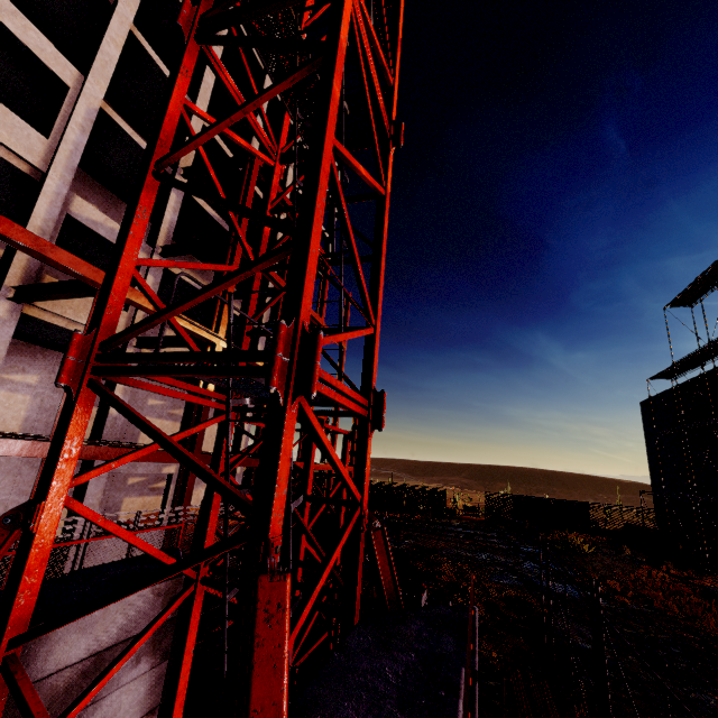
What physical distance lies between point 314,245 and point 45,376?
54.7ft

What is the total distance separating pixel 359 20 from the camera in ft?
15.9

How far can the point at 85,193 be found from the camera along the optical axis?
52.6ft

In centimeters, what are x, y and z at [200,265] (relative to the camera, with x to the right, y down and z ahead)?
(-230, -135, 519)

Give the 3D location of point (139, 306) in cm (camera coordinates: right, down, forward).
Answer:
(-607, -144, 993)

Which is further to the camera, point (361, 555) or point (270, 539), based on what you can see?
point (361, 555)

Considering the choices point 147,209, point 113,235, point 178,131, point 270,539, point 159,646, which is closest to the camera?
point 270,539

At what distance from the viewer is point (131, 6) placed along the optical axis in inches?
539

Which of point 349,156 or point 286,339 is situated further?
point 349,156

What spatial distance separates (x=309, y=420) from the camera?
10.9ft

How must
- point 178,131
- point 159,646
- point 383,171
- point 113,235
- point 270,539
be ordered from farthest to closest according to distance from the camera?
point 178,131
point 113,235
point 383,171
point 159,646
point 270,539

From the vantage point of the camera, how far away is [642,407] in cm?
3238

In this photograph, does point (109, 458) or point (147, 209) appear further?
point (109, 458)

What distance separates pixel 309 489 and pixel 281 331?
5848mm

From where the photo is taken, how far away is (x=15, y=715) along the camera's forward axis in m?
3.26

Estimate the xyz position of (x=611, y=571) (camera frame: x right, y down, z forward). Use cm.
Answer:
(1283, 1078, 1820)

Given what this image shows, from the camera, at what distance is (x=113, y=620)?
415 cm

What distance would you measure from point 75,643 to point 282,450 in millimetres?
3446

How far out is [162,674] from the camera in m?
4.77

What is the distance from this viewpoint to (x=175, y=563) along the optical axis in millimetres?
2756

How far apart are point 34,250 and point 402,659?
31.0 ft

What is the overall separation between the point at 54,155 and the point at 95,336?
38.6 ft

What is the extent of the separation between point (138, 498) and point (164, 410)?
4624 mm
